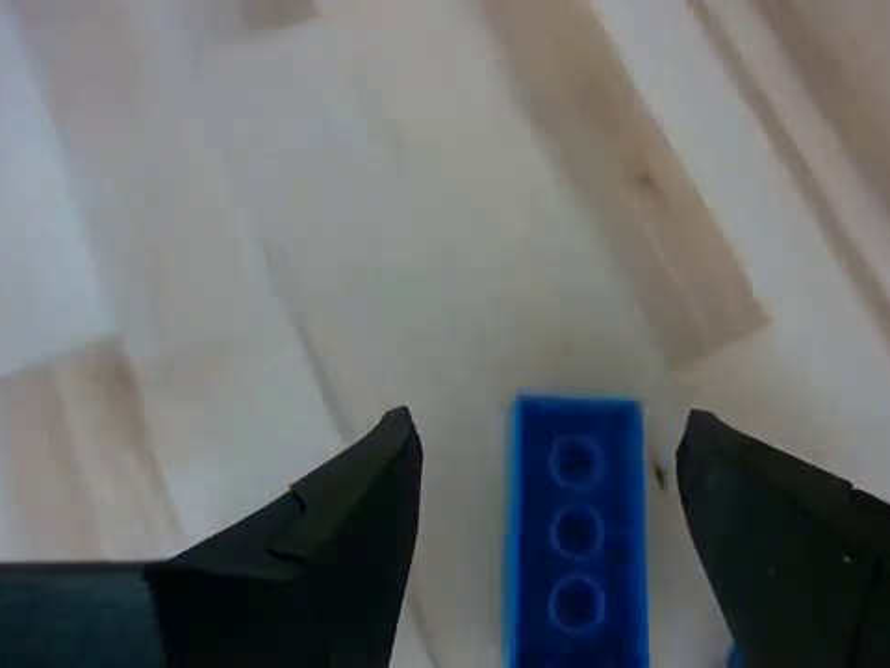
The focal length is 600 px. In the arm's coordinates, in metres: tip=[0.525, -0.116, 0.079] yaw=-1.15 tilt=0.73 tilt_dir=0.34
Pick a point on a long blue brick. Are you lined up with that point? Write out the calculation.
Long blue brick: at (577, 539)
Spot straight below the gripper: (522, 478)
Gap right in the image ≈ 0.014 m
Gap up in the image ≈ -0.014 m
Image right, in the arm's axes = (cos(yaw), sin(yaw)) = (cos(-1.15), sin(-1.15)) = (0.408, -0.913)
Image up, in the arm's axes = (-sin(yaw), cos(yaw)) = (0.913, 0.408)
Move = gap right × image right + gap up × image up = 0.014 × (0.408, -0.913) + (-0.014) × (0.913, 0.408) = (-0.007, -0.018) m
Goal = tip + move = (0.525, -0.116) + (-0.007, -0.018) = (0.518, -0.134) m
Length of the move = √((-0.007)² + (-0.018)²) = 0.019 m
Lined up (within 0.02 m)? 0.019 < 0.02, so yes
